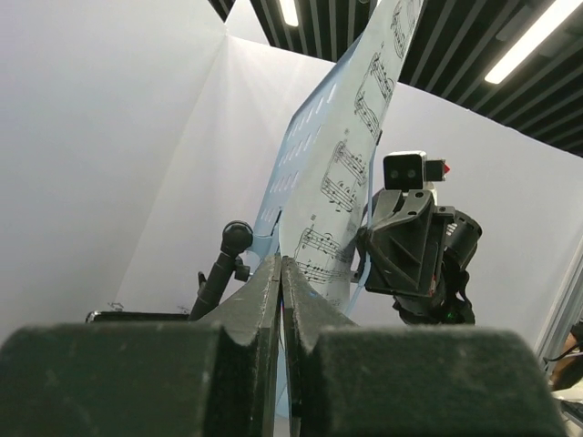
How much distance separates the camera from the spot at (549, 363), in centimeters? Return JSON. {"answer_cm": 79.2}
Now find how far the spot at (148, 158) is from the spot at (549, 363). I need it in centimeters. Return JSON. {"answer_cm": 106.1}
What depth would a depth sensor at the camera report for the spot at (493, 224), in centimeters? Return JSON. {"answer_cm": 81.4}
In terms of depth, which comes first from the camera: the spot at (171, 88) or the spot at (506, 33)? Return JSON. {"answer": "spot at (171, 88)"}
